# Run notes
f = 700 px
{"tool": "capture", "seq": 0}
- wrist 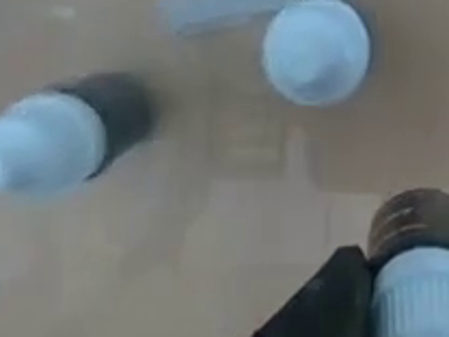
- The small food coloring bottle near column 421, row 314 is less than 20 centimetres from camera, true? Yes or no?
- yes
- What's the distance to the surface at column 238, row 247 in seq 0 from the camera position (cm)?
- approximately 16.0 centimetres
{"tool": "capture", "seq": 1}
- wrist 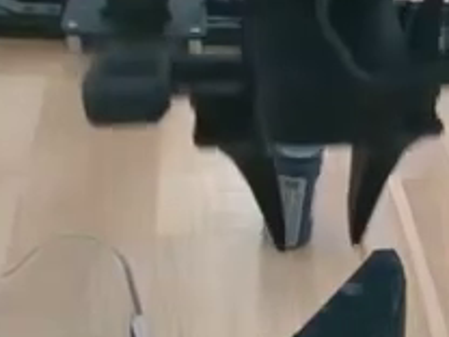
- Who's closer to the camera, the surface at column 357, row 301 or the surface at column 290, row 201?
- the surface at column 357, row 301
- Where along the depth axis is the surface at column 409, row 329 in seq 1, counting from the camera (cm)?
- approximately 43.2 centimetres
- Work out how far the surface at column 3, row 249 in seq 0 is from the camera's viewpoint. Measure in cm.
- approximately 17.6 centimetres
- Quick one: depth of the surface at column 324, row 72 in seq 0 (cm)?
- approximately 11.3 centimetres
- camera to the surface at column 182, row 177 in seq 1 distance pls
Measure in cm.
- approximately 53.8 centimetres
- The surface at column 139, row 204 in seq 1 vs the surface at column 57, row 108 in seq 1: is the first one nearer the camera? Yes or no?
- yes
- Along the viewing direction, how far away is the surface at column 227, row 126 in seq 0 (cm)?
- approximately 15.4 centimetres
